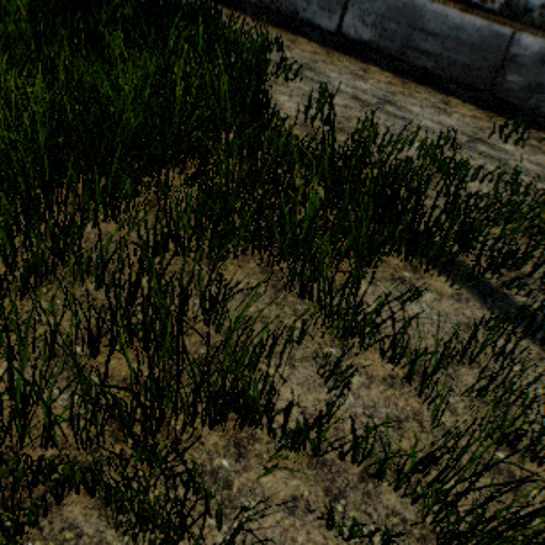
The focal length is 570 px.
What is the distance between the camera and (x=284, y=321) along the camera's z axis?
3376 mm

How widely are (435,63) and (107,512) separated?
5952 millimetres

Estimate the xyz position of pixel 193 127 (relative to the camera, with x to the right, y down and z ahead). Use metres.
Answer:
(-0.60, -1.02, 4.21)

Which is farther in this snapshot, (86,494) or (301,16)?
(301,16)

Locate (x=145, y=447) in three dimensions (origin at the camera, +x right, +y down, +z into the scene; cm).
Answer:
(-53, 73, 224)

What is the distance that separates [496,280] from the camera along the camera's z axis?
413 cm

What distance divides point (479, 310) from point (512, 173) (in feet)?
6.48

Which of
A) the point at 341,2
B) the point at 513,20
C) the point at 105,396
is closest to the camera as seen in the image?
the point at 105,396

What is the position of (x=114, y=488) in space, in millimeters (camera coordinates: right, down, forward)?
(-622, 856, 2106)

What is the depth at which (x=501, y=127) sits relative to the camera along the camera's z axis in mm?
5790

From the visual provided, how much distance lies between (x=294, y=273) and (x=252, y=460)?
48.2 inches

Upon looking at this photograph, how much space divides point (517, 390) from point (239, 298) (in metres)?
1.67

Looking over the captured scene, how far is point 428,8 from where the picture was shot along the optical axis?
6.45 metres

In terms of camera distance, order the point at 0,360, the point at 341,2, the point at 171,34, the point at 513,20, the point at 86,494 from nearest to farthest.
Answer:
the point at 86,494 < the point at 0,360 < the point at 171,34 < the point at 513,20 < the point at 341,2

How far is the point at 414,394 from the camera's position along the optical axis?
123 inches

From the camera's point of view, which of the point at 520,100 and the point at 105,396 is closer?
the point at 105,396

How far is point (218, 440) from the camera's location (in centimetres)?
263

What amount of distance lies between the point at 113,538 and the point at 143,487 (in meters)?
0.24

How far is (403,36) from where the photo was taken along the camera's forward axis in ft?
22.0

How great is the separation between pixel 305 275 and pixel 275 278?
1.05ft

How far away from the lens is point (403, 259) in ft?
13.5

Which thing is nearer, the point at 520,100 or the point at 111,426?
the point at 111,426

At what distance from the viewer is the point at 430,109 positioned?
6333mm
